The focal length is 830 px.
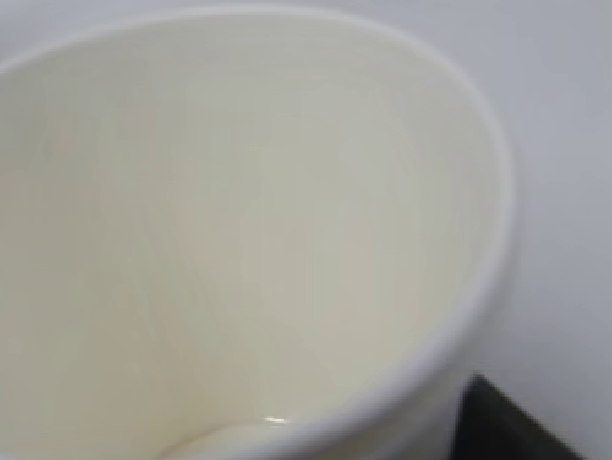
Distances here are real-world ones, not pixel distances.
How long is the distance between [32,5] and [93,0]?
0.094 ft

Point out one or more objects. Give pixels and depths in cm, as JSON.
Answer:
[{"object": "cup", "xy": [181, 249], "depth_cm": 12.4}]

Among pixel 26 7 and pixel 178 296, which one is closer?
pixel 178 296

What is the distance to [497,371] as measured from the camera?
0.17 metres

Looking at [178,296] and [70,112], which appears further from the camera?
[178,296]

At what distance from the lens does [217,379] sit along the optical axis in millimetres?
143

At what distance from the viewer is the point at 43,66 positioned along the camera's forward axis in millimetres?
101

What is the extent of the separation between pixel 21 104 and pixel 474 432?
0.07m

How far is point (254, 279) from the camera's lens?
0.422ft

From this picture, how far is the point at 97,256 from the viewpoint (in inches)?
4.62

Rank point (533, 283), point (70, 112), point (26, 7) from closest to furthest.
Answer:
point (70, 112) → point (533, 283) → point (26, 7)

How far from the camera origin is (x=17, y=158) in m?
0.10

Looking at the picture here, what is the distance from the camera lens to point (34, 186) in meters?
0.10

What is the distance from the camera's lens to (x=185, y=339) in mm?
135

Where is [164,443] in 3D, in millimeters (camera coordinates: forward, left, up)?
(145, 25, -38)

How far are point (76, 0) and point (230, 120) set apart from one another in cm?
27.2

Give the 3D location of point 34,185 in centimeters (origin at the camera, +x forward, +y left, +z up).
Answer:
(10.4, 3.5, 0.6)
